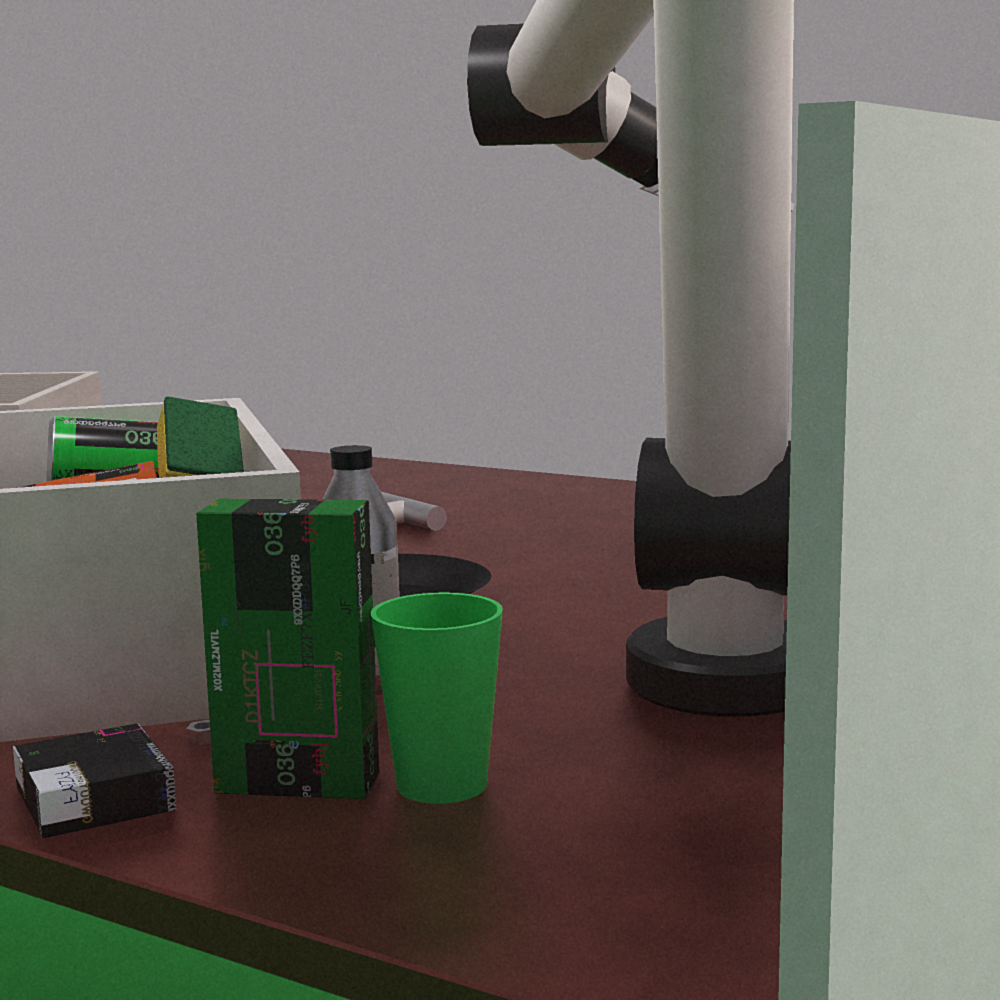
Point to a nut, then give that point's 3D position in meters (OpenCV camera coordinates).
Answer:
(199, 733), at (-0.199, 0.154, 0.960)

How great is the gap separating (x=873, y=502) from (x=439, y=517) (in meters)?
1.03

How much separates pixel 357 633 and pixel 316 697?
4.8 centimetres

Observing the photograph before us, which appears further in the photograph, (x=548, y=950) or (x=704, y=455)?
(x=704, y=455)

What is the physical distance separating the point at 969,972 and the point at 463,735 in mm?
309

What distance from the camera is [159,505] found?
0.97 meters

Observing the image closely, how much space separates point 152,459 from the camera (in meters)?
1.25

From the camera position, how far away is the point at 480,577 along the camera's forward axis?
129.3 centimetres

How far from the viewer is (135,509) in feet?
3.18

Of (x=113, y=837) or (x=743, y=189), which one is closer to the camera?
(x=113, y=837)

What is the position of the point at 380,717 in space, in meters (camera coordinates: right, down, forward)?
(-0.083, 0.151, 1.008)

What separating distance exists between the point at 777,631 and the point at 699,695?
8.0 cm

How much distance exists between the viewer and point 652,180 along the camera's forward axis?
1.42 meters

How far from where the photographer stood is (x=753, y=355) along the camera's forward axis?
3.089 feet

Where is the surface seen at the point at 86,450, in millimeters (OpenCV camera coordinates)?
(-350, -42, 1230)

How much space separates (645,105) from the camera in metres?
1.36

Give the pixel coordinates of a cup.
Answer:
[439,690]

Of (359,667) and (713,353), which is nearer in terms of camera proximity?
(359,667)

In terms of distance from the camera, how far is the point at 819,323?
51.3cm
